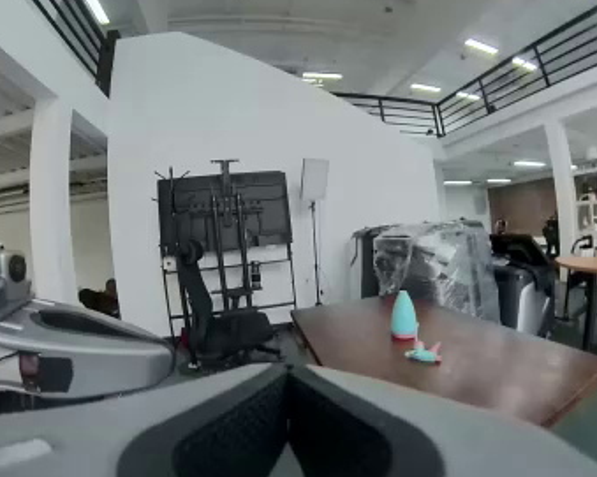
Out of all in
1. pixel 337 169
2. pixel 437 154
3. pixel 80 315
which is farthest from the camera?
pixel 437 154

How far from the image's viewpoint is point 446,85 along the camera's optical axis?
6252mm

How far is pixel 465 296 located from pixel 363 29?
6180mm

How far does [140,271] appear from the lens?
7.531ft

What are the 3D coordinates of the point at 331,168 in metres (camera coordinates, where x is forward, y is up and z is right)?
(2.743, 0.744, 0.356)

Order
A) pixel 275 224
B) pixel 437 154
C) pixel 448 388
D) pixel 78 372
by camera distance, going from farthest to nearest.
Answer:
pixel 437 154, pixel 275 224, pixel 448 388, pixel 78 372

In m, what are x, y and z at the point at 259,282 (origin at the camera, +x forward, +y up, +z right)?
(2.310, -0.390, -0.340)

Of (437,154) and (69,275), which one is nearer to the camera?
(69,275)

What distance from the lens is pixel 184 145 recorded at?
7.820 feet

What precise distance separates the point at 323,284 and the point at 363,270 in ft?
1.546

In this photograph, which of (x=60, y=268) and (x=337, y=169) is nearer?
(x=60, y=268)

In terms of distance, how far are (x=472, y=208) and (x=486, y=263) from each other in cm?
561.4

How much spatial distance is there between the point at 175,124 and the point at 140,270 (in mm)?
1479

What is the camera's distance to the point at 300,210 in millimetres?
2601

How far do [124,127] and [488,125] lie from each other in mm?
4986

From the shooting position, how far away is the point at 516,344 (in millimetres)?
599

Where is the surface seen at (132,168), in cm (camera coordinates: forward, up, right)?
(229.0, 68.5, -161.7)

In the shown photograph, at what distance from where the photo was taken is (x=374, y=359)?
27.03 inches

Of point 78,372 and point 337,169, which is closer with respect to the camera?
point 78,372

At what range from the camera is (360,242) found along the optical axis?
2.411 meters

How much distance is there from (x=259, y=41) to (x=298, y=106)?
4085 mm

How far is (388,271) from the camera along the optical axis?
159.1 centimetres

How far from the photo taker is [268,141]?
2575 millimetres
